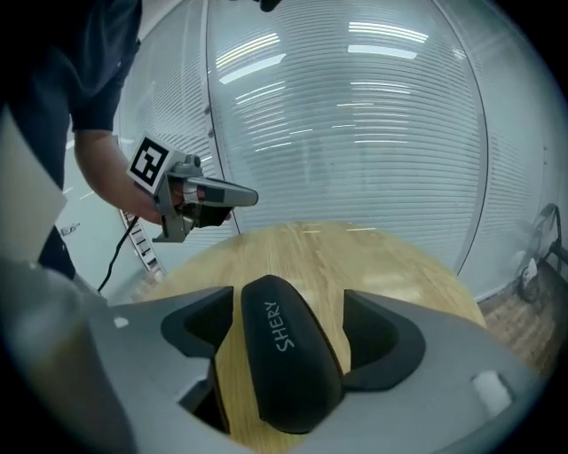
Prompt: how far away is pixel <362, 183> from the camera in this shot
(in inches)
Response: 15.3 in.

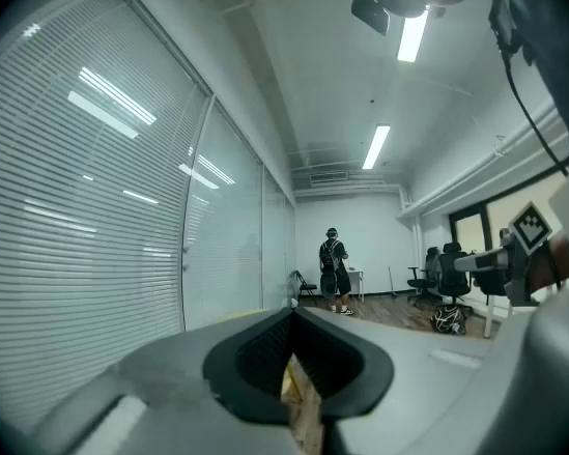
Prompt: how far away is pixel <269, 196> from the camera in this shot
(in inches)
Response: 91.1 in.

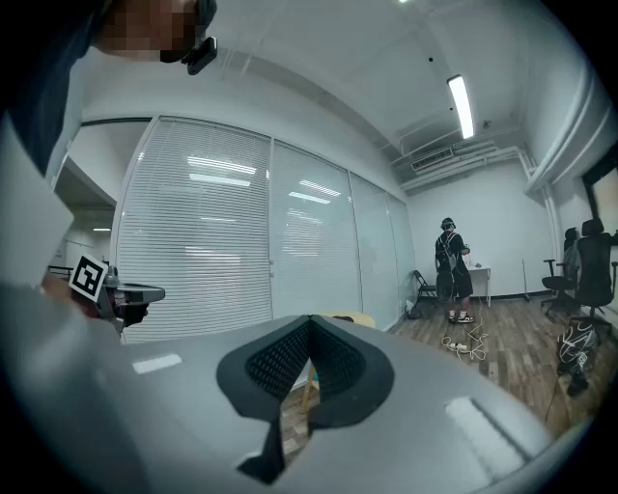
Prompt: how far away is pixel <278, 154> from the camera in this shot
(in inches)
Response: 52.8 in.

